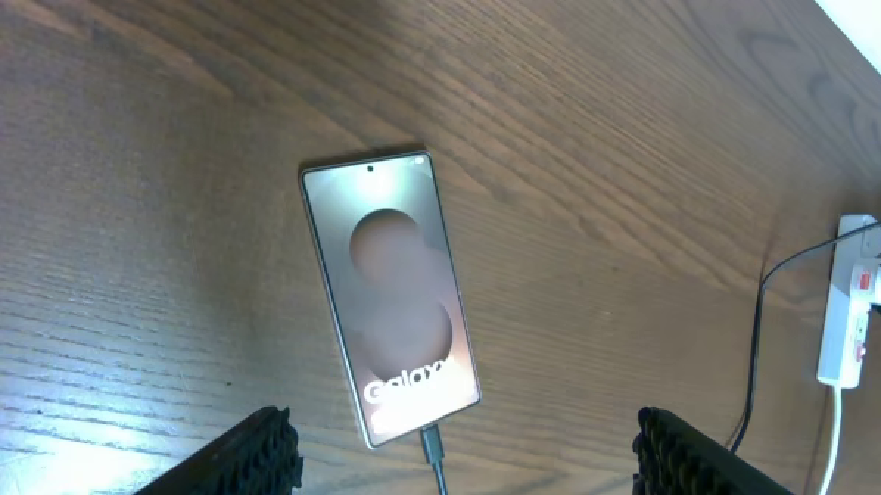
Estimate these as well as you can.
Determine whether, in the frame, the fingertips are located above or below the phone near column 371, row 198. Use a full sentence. The fingertips appear below the phone near column 371, row 198 in the frame.
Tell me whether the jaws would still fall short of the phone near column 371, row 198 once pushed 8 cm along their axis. Yep.
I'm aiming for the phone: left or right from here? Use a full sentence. To line up with the phone, the gripper must shift left.
